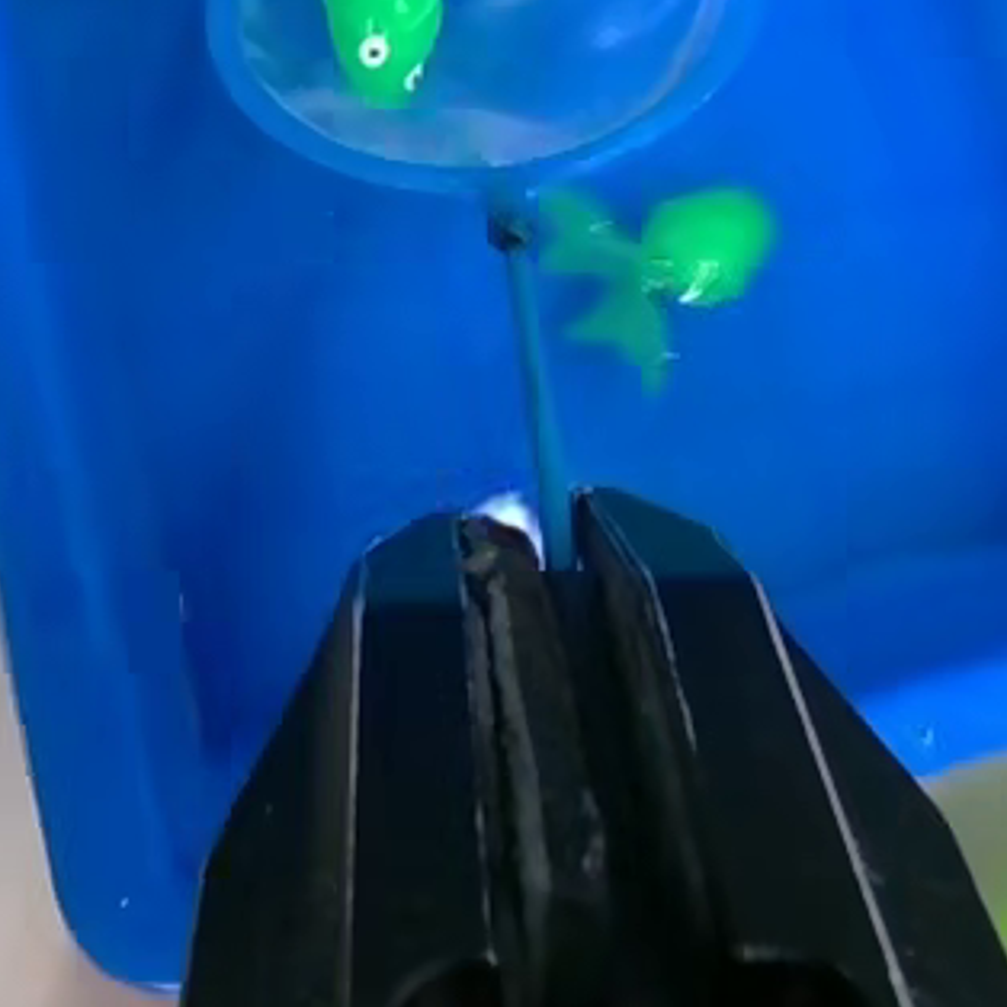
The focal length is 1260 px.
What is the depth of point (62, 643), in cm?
11.9
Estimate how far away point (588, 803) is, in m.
0.066
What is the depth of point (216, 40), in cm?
17.2
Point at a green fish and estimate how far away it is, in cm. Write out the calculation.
Location: (703, 242)
Edge pixels: (657, 210), (657, 389)
Apparent span = 389 - 210 = 179 px
True span ≈ 2.9 cm
Distance = focal length × true span / apparent span = 1260 × 2.9 / 179 = 20.4 cm
